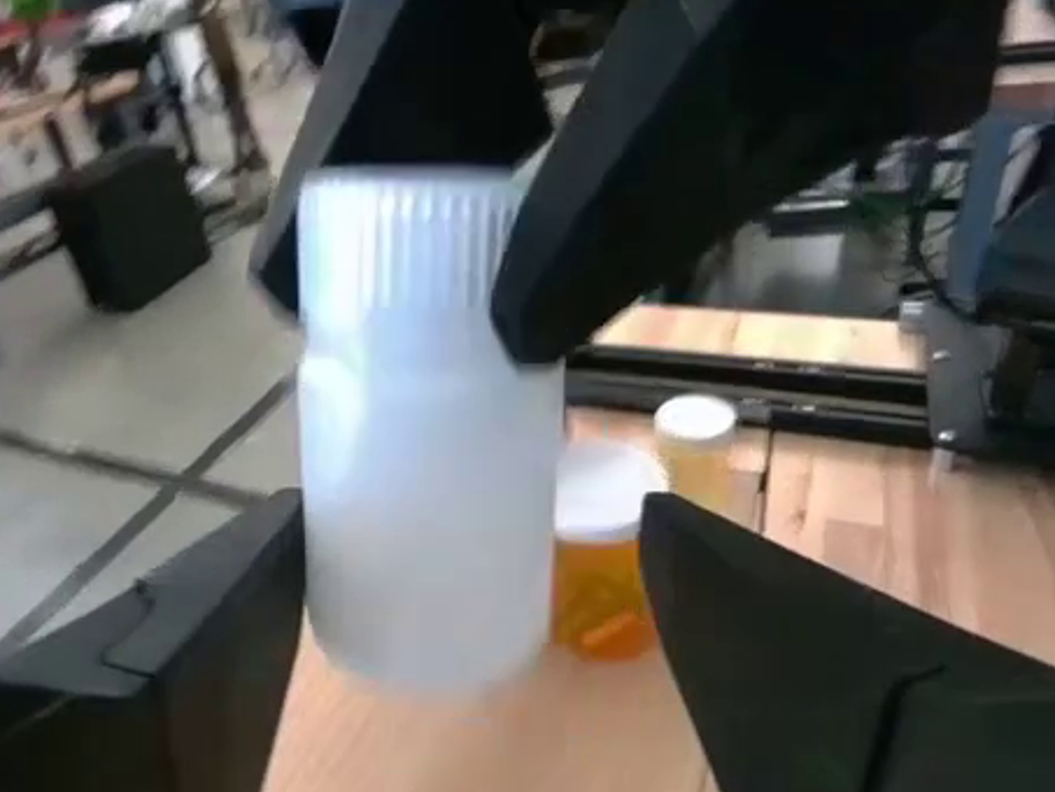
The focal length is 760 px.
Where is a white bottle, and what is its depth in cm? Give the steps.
Location: (429, 418)
Opposite edges: (430, 168), (430, 690)
Apparent size = 690 − 168 = 522 px
Actual size ≈ 6.3 cm
Depth = focal length × actual size / apparent size = 760 × 6.3 / 522 = 9.2 cm
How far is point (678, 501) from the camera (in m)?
0.10
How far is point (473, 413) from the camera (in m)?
0.09
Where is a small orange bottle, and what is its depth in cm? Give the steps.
Location: (611, 474)
Opposite edges: (601, 657), (614, 443)
Apparent size = √((614 − 601)² + (657 − 443)²) = 214 px
Actual size ≈ 7.5 cm
Depth = focal length × actual size / apparent size = 760 × 7.5 / 214 = 26.6 cm
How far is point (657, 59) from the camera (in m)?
0.08
